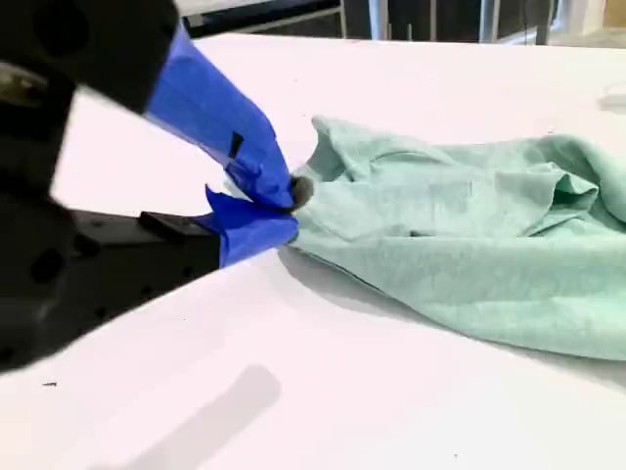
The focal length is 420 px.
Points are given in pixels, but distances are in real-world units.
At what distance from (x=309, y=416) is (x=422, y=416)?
0.117ft

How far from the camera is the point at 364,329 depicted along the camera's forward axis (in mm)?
167

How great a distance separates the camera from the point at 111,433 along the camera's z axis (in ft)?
0.46

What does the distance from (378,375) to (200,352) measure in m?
0.07

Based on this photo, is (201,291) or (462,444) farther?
(201,291)

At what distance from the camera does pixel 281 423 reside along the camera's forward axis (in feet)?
0.45

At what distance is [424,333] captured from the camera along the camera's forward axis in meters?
0.16

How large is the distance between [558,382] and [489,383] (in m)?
0.02

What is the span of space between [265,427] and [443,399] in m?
0.06

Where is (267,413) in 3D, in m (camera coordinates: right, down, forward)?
(-0.022, 0.067, 0.139)

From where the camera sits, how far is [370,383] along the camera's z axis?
5.74 inches

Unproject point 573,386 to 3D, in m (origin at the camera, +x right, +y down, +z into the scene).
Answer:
(0.076, 0.056, 0.138)

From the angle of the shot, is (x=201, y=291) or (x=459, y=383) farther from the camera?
(x=201, y=291)

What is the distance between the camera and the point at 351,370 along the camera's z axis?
0.15m

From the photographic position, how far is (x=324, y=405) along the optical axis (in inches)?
5.51

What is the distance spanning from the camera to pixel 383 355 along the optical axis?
0.15 meters

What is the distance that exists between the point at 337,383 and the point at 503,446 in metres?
0.05

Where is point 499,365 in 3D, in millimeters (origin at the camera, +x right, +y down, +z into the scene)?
(57, 53, 147)

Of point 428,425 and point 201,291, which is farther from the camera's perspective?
point 201,291

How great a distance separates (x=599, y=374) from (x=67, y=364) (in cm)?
19.3

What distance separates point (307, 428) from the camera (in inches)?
5.26
